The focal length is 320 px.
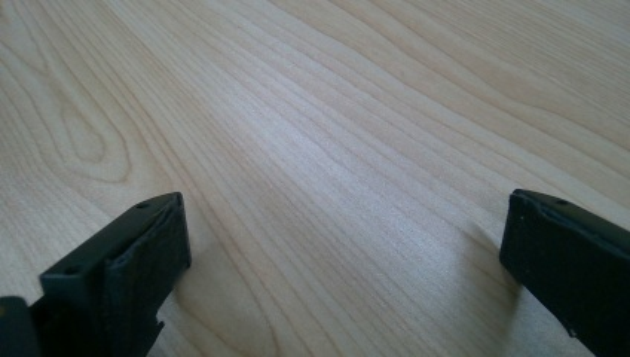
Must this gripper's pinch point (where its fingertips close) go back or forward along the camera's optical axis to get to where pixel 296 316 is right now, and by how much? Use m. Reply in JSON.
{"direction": "back", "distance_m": 0.024}

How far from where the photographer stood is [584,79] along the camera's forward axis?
0.127 m

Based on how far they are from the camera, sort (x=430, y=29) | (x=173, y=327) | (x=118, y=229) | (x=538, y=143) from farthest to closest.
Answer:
(x=430, y=29) > (x=538, y=143) > (x=173, y=327) > (x=118, y=229)

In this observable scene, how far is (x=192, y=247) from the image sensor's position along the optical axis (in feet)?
0.319

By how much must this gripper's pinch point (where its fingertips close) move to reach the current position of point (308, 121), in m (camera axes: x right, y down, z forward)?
(-0.011, -0.027, 0.006)

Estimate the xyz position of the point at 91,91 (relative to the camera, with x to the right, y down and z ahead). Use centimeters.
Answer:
(-8.7, -3.4, 12.6)

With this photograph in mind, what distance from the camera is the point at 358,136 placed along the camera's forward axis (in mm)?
115

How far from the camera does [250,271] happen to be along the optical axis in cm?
9.4

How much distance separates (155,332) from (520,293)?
95 mm

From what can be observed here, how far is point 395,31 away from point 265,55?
5.8cm

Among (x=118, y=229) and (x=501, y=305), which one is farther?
(x=501, y=305)

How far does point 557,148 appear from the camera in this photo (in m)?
0.113

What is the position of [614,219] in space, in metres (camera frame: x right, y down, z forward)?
(0.094, 0.013, 0.101)

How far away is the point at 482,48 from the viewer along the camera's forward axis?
0.445 ft

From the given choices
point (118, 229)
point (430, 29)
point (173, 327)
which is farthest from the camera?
point (430, 29)

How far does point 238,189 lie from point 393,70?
0.253 ft

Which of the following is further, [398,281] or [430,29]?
[430,29]

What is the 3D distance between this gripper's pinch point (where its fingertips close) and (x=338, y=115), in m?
0.031

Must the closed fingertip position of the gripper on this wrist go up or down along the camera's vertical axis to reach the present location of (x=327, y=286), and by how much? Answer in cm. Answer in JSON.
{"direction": "down", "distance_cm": 2.4}

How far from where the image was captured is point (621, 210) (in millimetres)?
102

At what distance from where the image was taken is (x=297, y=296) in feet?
0.298

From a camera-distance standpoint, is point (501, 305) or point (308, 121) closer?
point (501, 305)

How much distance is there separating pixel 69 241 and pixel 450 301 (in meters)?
0.115

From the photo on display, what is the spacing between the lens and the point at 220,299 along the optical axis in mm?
90

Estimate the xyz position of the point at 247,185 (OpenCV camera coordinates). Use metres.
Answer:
(-0.022, 0.002, 0.106)

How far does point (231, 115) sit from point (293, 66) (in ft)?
0.110

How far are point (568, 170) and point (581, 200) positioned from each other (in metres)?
0.011
